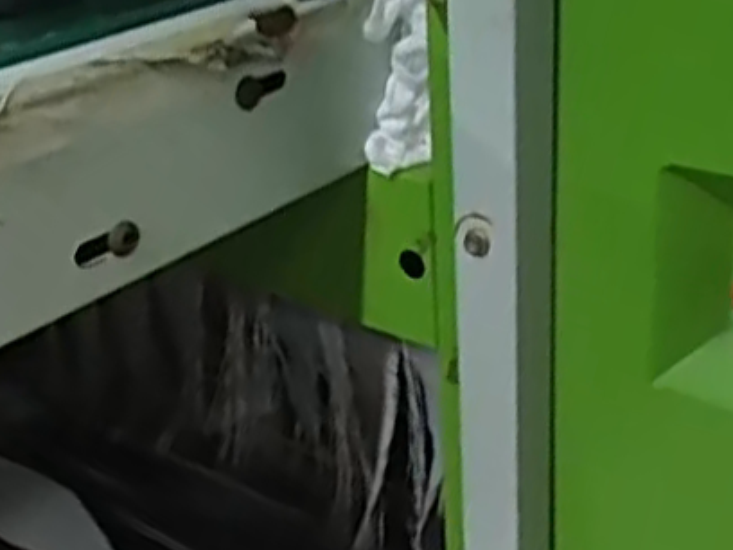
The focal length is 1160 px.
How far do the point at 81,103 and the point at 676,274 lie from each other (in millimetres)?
257

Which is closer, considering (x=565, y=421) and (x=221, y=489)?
(x=565, y=421)

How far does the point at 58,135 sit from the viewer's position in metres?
0.394

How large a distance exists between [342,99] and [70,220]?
0.519 feet

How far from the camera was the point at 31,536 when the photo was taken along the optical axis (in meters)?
0.677

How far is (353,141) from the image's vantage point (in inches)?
21.25

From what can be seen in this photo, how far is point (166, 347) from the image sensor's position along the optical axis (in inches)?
29.93

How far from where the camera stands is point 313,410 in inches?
26.31

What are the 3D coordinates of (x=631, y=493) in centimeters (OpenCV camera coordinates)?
(11.8, 9.7, 51.8)

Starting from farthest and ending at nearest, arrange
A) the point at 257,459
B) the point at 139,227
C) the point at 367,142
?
the point at 257,459
the point at 367,142
the point at 139,227

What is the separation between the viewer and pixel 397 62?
1.704 ft

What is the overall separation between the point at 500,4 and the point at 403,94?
107mm

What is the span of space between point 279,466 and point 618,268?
0.344 metres

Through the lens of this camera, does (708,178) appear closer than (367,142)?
Yes

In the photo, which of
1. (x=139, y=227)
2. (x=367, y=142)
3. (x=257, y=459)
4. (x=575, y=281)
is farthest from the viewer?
(x=257, y=459)

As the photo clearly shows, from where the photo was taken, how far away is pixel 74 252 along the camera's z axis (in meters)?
0.418

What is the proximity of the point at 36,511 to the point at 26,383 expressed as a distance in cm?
13.9

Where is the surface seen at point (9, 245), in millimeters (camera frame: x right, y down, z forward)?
(-120, -10, 393)

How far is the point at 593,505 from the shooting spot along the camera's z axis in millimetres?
533

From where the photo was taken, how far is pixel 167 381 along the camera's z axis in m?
0.777

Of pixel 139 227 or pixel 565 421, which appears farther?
pixel 565 421

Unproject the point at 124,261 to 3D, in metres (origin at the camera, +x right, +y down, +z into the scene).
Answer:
(-0.090, -0.005, 0.436)
